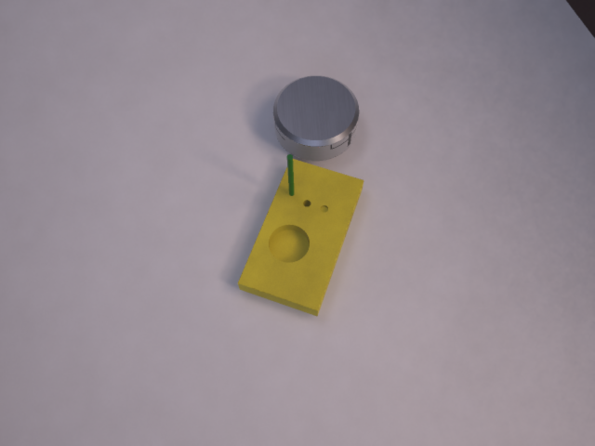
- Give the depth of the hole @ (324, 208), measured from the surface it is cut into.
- 0.3cm.
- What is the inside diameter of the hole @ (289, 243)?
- 3.7cm.
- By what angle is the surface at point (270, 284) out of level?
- 0°.
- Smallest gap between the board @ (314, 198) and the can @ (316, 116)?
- 1.0cm.
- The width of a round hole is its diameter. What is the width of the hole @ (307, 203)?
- 0.7cm.
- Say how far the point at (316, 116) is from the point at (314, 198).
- 8.3cm.
